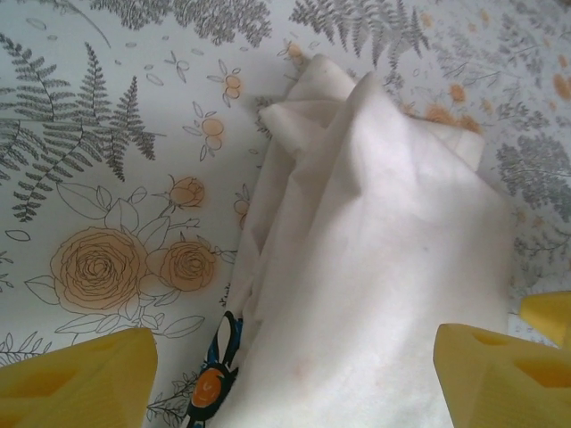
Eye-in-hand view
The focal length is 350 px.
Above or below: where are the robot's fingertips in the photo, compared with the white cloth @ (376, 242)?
Below
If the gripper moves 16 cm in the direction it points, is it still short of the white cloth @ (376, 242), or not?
No
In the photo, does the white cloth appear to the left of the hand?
No
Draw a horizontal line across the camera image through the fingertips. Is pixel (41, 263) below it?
No
